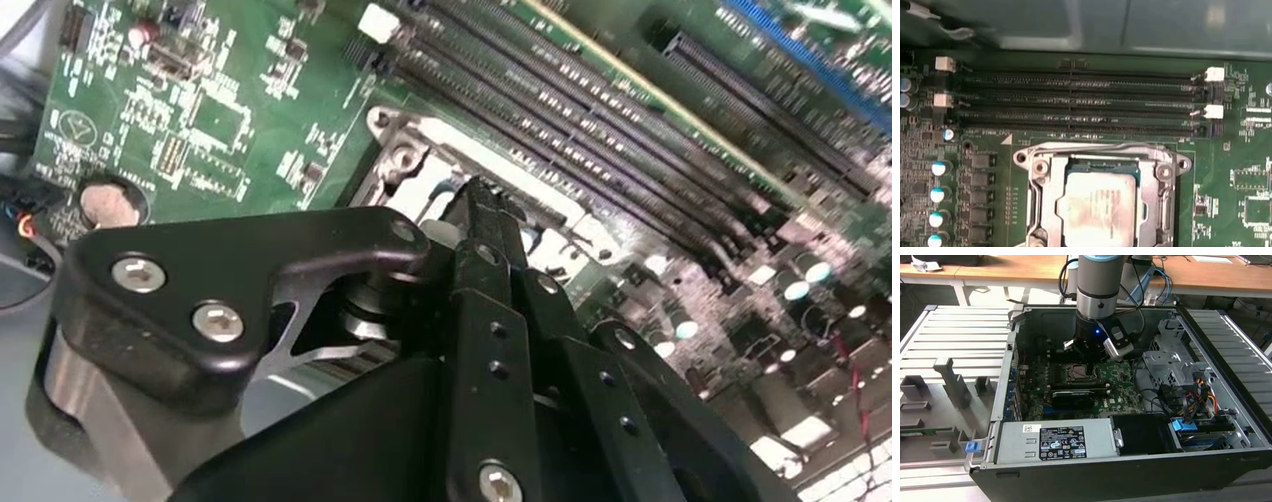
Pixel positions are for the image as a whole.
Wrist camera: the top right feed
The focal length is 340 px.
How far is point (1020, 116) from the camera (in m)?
0.197
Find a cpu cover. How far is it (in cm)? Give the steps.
Location: (1151, 210)
Edge pixels: (1027, 205), (1173, 212)
Span in pixels = sqrt((1173 - 1027)**2 + (212 - 205)**2) = 146 px
True span ~ 8.3 cm
Distance from the camera = focal length * true span / span in pixels = 340 * 8.3 / 146 = 19.3 cm
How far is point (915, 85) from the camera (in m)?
0.195
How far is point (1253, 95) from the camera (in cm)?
20.0
